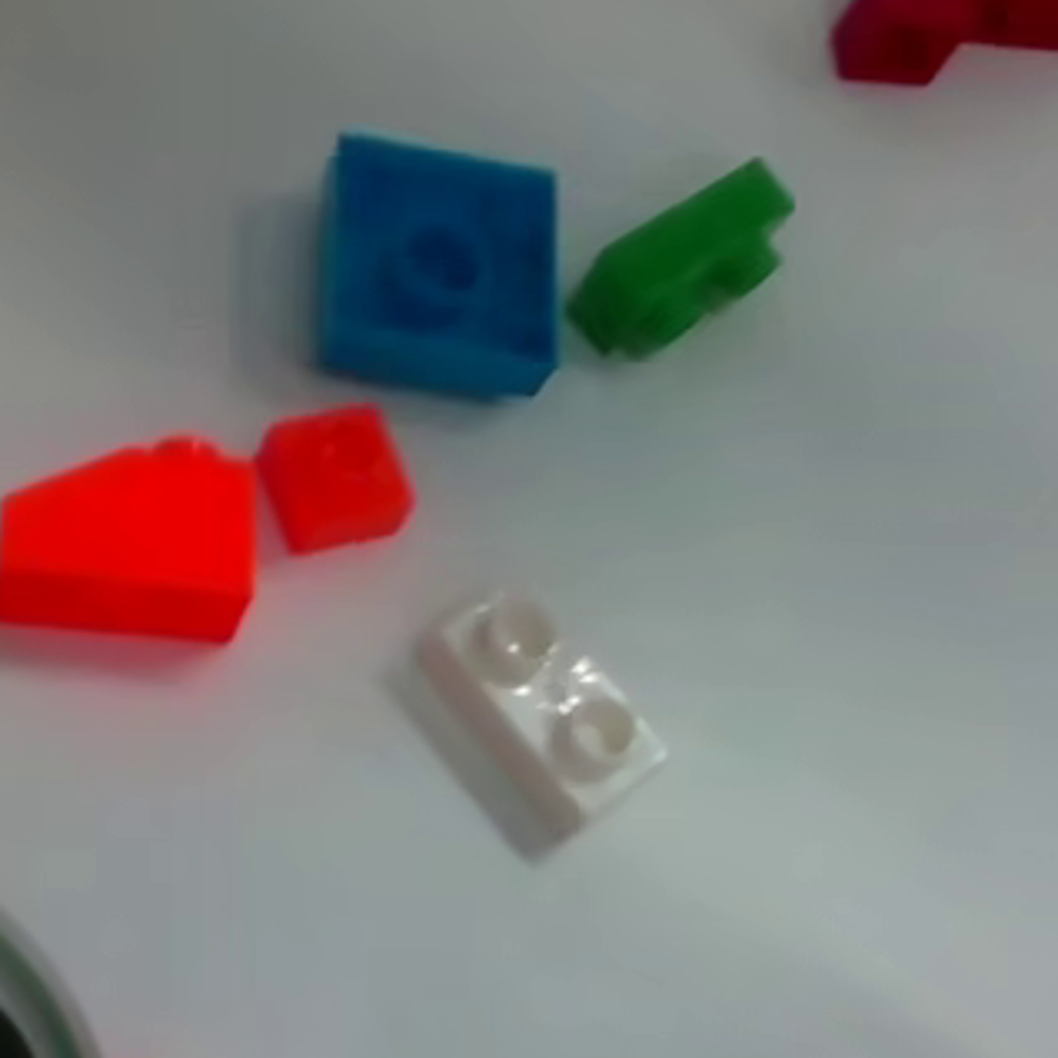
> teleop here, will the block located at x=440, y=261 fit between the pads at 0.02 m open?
No
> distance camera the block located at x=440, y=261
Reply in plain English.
From the lens, the block located at x=440, y=261 is about 27.7 cm away.
